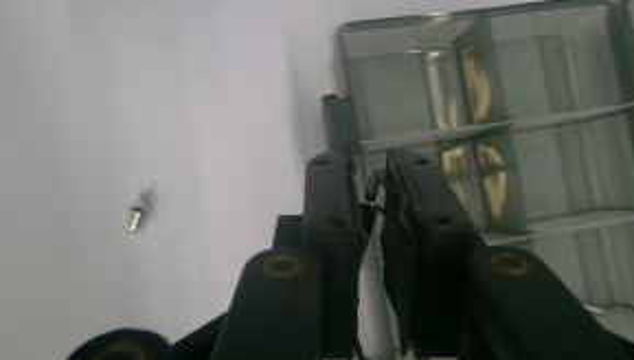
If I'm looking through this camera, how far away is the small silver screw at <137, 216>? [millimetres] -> 219 millimetres.
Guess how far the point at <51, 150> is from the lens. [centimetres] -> 21.8 centimetres.
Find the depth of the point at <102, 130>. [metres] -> 0.220 metres.
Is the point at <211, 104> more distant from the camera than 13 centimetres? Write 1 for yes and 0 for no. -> 1
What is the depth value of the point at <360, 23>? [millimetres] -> 192 millimetres.
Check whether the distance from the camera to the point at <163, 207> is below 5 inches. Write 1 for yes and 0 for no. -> 0
